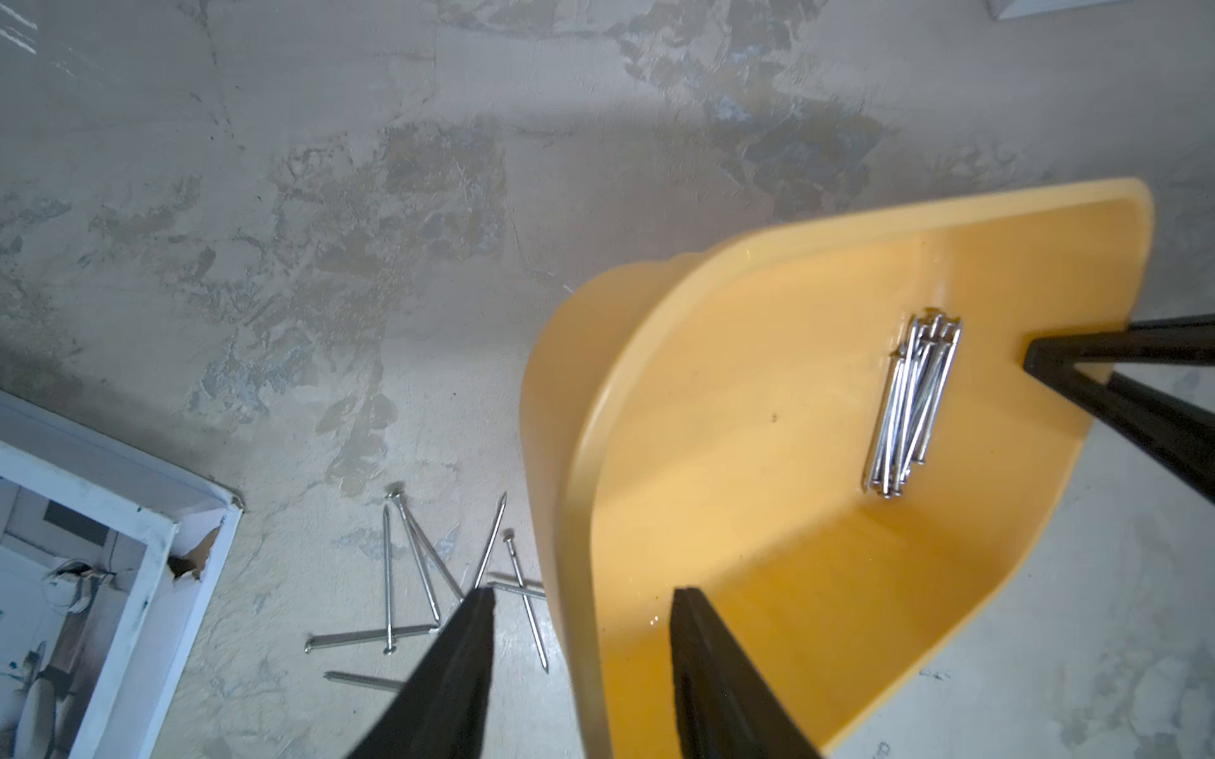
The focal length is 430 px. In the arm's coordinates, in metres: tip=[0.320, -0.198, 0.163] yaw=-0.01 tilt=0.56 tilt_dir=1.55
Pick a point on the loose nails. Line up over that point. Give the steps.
Loose nails: at (421, 577)
Where the gripper would land: (591, 609)
Offset right in the picture ≈ -0.096 m
Offset up in the picture ≈ -0.047 m, ignoring height (the point only appears above the landing spot because of the viewpoint)
Picture right, in the arm's axes = (cos(yaw), sin(yaw)) = (cos(-0.01), sin(-0.01)) = (1.000, -0.010)
Picture up, in the arm's axes = (-sin(yaw), cos(yaw)) = (0.010, 1.000)
Move = offset right × picture right + offset up × picture up = -0.096 × (1.000, -0.010) + (-0.047) × (0.010, 1.000) = (-0.096, -0.046) m
Goal = tip + move = (0.320, -0.198) + (-0.096, -0.046) = (0.224, -0.244) m
Length of the move = √((-0.096)² + (-0.046)²) = 0.106 m
Lined up to begin with (within 0.02 m)? 0.106 ≥ 0.02, so no
